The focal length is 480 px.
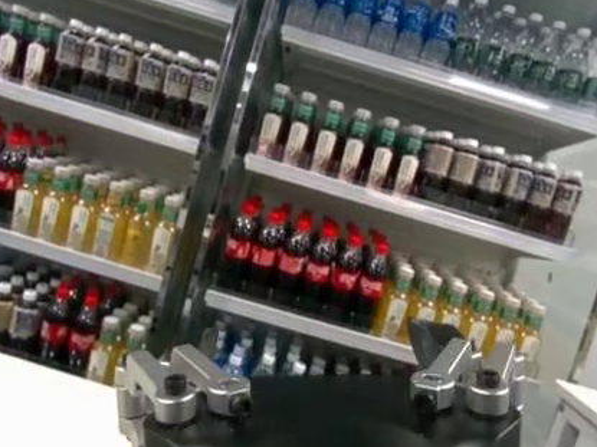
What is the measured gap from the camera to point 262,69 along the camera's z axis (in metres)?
1.123

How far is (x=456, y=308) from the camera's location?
47.95 inches

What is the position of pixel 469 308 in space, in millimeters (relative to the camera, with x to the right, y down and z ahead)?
(445, 221, 1230)

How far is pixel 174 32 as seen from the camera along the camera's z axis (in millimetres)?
1445

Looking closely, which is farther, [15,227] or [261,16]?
[15,227]

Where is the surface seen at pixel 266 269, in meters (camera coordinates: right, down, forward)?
(-0.081, 0.118, 1.226)

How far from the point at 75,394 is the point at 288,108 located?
92.3 centimetres

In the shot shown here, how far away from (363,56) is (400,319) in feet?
2.213

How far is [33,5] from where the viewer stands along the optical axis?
1.501m

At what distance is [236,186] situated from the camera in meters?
1.188

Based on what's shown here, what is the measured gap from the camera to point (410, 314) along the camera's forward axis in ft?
4.022

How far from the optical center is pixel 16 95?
47.07 inches

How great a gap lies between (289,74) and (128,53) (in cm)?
45.2

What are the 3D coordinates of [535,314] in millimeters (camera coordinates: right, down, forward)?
(614, 235, 1218)

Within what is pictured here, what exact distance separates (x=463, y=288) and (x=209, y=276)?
65.0cm

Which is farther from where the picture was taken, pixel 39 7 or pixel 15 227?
pixel 39 7

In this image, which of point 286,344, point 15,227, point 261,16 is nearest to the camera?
point 261,16

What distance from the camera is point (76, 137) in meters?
1.491

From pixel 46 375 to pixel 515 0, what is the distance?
4.890 feet

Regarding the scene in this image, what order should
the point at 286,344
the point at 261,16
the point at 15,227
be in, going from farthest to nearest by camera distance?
the point at 286,344 > the point at 15,227 > the point at 261,16

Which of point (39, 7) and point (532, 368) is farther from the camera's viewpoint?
point (39, 7)

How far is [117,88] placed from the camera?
1.236 meters

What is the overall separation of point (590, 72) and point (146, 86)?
1.157 m
